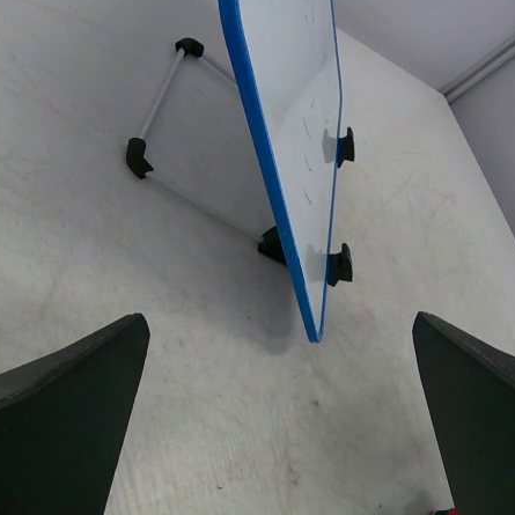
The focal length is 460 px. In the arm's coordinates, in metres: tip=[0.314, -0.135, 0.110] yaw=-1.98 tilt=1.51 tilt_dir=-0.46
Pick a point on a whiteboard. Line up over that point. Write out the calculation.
Whiteboard: at (279, 30)
Spot straight below the gripper: (141, 405)
Gap right in the image ~ -0.021 m (measured in the arm's xy plane; from this camera angle, the point appears right of the landing spot)
Gap up in the image ~ 0.124 m
Image right, in the arm's axes = (cos(yaw), sin(yaw)) = (cos(-1.98), sin(-1.98)) = (-0.398, -0.917)
Image up, in the arm's axes = (-sin(yaw), cos(yaw)) = (0.917, -0.398)
Move = gap right * image right + gap up * image up = -0.021 * (-0.398, -0.917) + 0.124 * (0.917, -0.398) = (0.122, -0.030) m
New position = tip + move = (0.314, -0.135) + (0.122, -0.030) = (0.436, -0.165) m
Distance to move = sqrt(0.122**2 + (-0.030)**2) = 0.126 m
Lined up before moving (within 0.02 m)? 0.126 >= 0.02, so no
